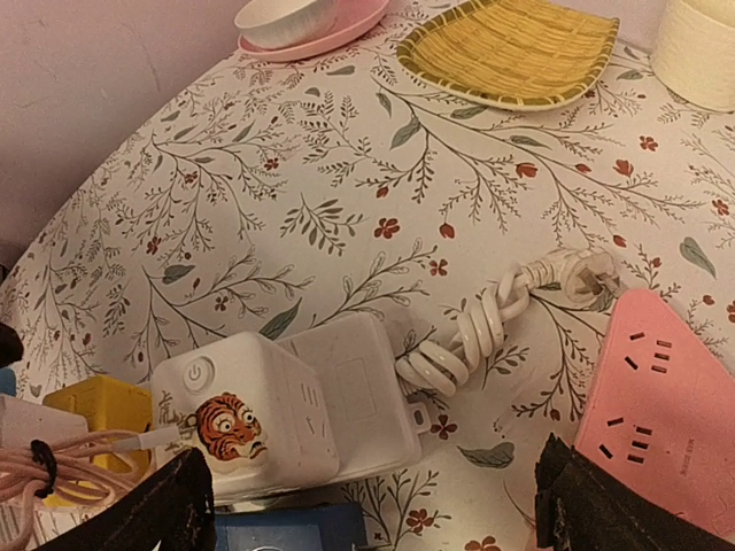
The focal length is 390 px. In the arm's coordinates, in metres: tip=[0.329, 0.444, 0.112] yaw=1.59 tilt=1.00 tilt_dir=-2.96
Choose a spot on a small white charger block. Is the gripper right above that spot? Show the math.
Small white charger block: at (64, 425)
Going straight down, the gripper lands at: (424, 476)
Error right in the image ≈ -0.129 m
Error up in the image ≈ 0.007 m
Image right, in the arm's axes = (cos(yaw), sin(yaw)) = (cos(1.59), sin(1.59)) = (-0.019, 1.000)
Image up, in the arm's axes = (-sin(yaw), cos(yaw)) = (-1.000, -0.019)
Move = error right * image right + error up * image up = -0.129 * (-0.019, 1.000) + 0.007 * (-1.000, -0.019) = (-0.005, -0.129) m
New position = tip + move = (0.329, 0.444) + (-0.005, -0.129) = (0.324, 0.315) m
Distance to move = sqrt((-0.005)^2 + (-0.129)^2) = 0.129 m
Lined up (within 0.02 m)? 0.129 >= 0.02, so no
